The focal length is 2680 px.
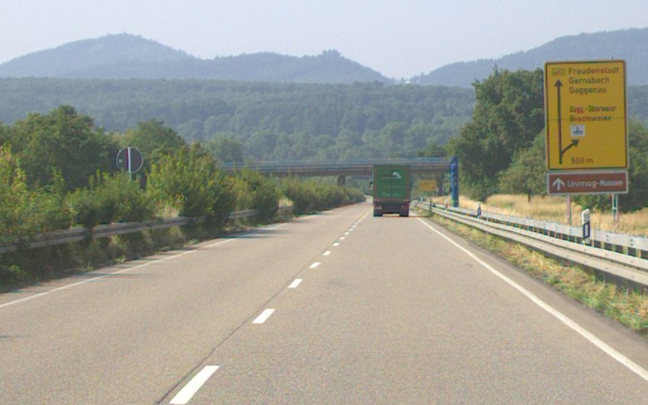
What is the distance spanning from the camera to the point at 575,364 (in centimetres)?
2300

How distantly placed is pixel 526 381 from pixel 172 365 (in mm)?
3421

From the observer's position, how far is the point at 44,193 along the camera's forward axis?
4903 cm

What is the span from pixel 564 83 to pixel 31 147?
103ft

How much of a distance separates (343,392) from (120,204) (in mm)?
42799

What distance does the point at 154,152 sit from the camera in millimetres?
78081

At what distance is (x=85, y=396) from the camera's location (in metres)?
19.8

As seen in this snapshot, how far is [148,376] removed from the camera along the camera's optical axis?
70.9 ft

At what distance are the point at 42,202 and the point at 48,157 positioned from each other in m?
0.84

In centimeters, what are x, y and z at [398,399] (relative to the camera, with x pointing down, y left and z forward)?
(140, -53, 1914)

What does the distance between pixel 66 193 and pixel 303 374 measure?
34223 mm

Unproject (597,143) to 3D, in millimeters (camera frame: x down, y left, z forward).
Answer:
(-1731, -7998, 77959)

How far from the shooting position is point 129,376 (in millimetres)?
21622

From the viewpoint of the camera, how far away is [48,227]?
5137 cm

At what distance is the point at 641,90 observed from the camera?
255 ft

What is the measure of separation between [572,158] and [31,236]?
32.0 metres

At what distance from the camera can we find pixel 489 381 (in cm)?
2091

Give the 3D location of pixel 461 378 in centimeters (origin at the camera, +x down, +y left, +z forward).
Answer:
(141, -111, 2148)
